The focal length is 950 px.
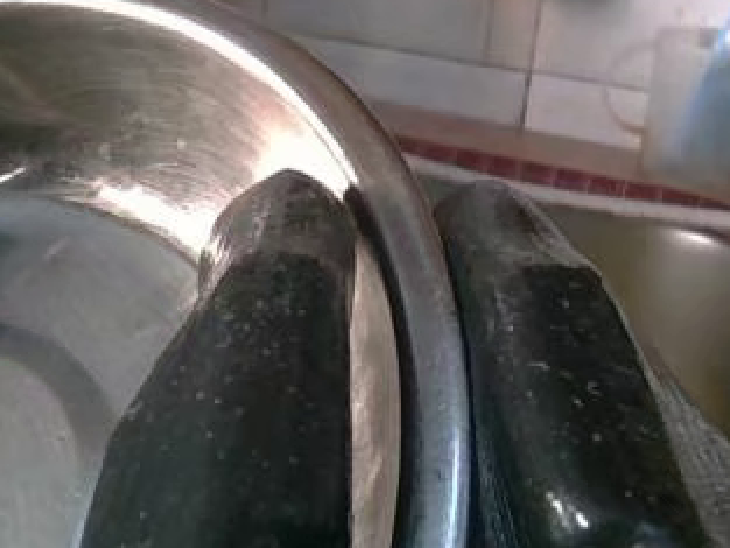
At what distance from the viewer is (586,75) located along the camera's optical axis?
57.8 centimetres

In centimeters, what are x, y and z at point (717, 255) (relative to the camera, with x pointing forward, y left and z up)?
(48.8, -17.7, 1.1)

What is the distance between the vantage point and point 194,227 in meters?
0.149

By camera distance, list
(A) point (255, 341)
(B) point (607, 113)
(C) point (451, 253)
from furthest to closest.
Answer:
(B) point (607, 113)
(C) point (451, 253)
(A) point (255, 341)

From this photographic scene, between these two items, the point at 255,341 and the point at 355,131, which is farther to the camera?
the point at 355,131

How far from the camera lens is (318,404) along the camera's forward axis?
0.209ft

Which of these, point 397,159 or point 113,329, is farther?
point 113,329

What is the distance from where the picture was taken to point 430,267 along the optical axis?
8.8 cm

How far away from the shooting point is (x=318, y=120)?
0.113 m

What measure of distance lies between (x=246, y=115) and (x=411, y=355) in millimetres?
60

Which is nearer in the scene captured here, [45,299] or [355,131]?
[355,131]

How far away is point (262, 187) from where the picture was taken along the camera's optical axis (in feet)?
0.311

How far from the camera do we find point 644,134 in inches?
21.03

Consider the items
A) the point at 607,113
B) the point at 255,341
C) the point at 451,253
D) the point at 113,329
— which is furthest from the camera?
the point at 607,113

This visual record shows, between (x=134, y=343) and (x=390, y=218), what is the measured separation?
63mm

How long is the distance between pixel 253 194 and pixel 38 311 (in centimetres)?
7.5

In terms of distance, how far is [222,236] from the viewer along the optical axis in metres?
0.087

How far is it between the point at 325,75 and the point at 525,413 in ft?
0.220

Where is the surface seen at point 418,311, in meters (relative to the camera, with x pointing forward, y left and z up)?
(0.083, -0.005, -0.003)

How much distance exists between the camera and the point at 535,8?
57.3 cm

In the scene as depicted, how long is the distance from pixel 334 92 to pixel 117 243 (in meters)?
0.057

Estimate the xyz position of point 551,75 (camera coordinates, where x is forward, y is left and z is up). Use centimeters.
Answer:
(58.6, -11.6, 12.4)

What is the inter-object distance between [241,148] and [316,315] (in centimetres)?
7.0
